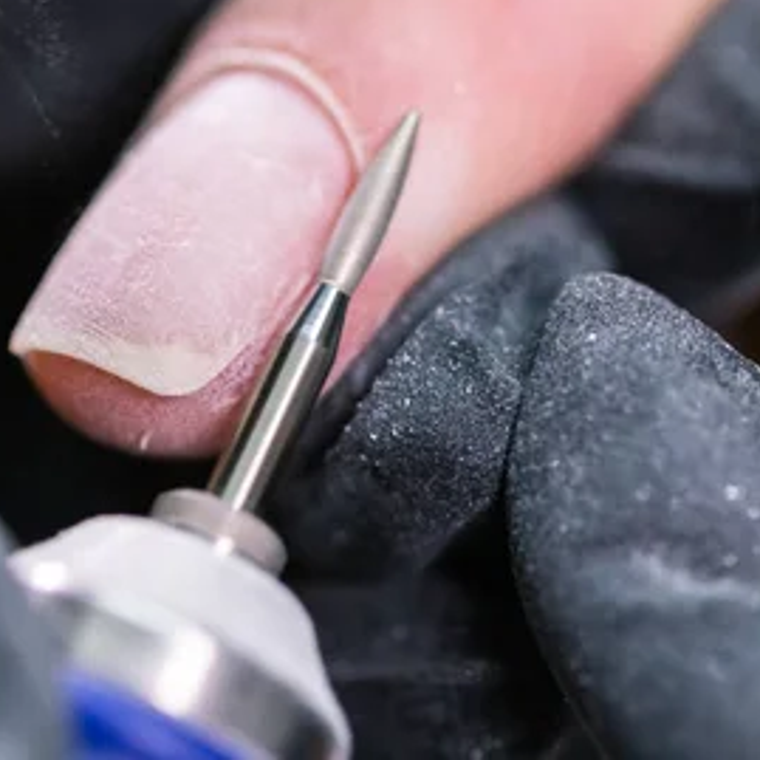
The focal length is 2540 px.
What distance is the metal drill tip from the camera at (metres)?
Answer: 0.118 m.
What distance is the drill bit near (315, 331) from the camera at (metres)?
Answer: 0.110 m.
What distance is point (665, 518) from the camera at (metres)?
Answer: 0.108 m.
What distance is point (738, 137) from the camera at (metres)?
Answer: 0.148 m.
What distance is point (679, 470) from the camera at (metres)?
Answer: 0.108 m.
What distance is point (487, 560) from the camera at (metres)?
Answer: 0.121 m.
